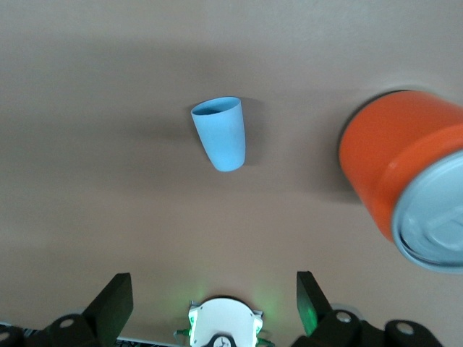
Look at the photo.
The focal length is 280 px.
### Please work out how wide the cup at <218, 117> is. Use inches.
3

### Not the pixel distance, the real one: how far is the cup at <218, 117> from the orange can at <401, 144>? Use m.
0.24

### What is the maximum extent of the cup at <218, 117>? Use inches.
5

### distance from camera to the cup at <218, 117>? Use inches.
16

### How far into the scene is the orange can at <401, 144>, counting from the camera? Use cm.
32

